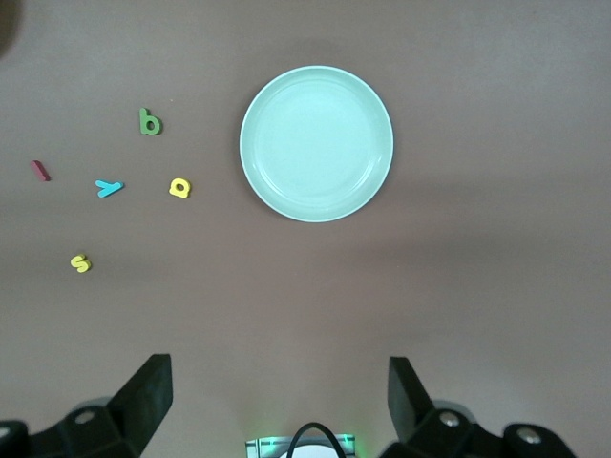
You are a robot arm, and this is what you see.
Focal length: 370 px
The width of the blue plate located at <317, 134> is 195 mm.
